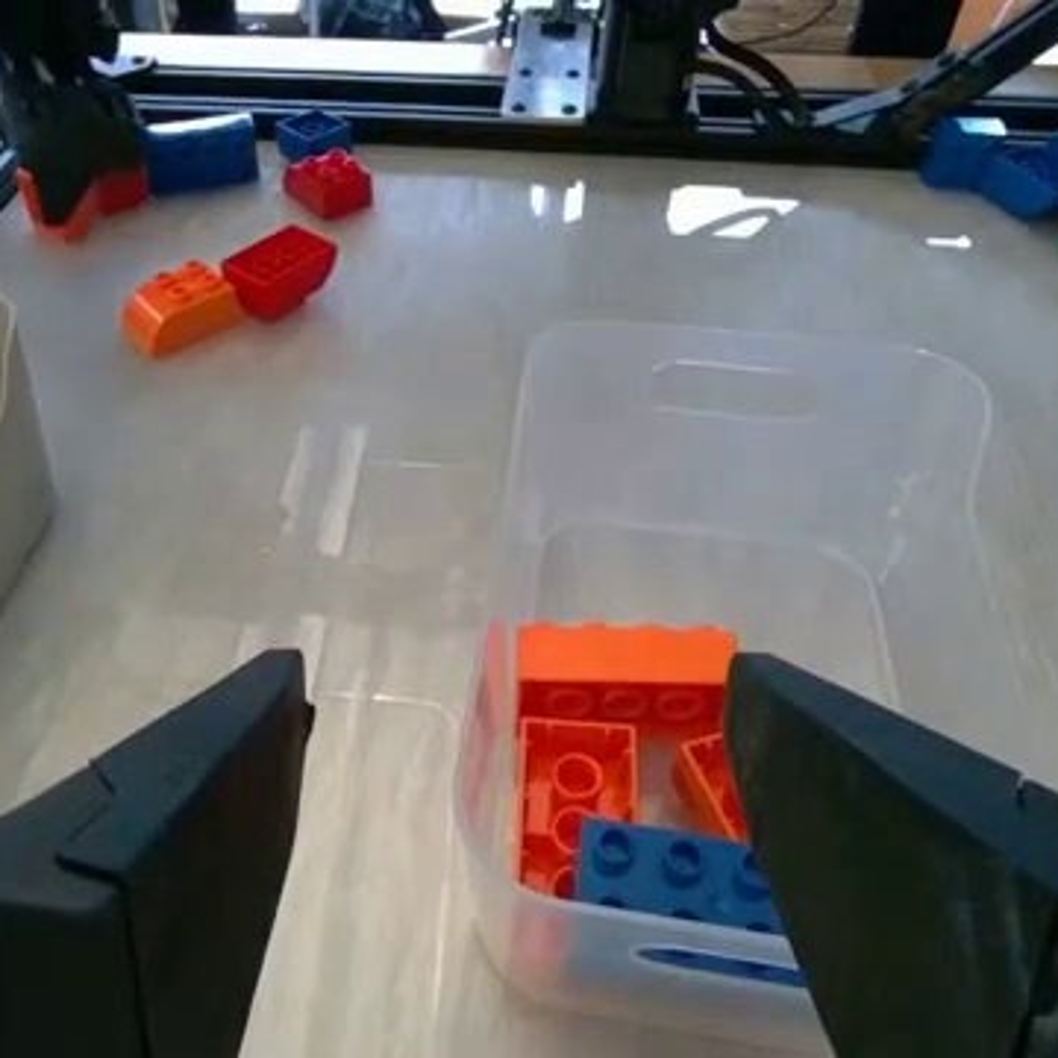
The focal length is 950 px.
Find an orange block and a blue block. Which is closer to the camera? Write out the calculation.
Orange block: at (180, 310), depth ≈ 43.1 cm
Blue block: at (312, 130), depth ≈ 54.7 cm
Comparison: 43.1 < 54.7
Closer to the camera: orange block
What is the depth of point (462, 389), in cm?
41.8
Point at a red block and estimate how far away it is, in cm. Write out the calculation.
Position in the image: (280, 268)
Edges: (240, 297), (327, 242)
Apparent span = √((327 - 240)² + (297 - 242)²) = 103 px
Physical span ≈ 5.1 cm
Depth = focal length × physical span / apparent span = 950 × 5.1 / 103 = 47.0 cm
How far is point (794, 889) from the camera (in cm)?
8.9
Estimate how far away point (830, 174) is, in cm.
54.4
